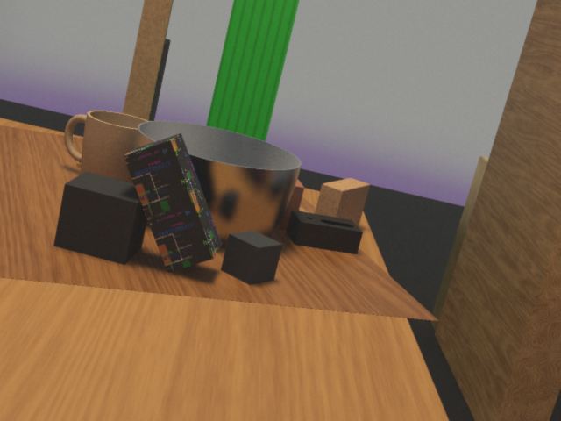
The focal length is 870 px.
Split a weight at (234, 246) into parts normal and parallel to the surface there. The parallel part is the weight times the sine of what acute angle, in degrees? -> Approx. 90 deg
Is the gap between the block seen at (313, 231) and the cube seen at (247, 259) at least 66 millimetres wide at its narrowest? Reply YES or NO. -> YES
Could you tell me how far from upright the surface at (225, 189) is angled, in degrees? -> Approx. 5 deg
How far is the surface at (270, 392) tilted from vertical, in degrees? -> Approx. 90 deg
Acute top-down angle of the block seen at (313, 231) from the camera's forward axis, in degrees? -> Approx. 73 deg
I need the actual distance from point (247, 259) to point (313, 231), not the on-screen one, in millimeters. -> Approx. 184 millimetres
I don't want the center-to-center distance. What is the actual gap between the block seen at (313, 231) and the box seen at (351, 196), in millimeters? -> Approx. 7 millimetres
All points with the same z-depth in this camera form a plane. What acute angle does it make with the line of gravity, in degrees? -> Approx. 15 deg
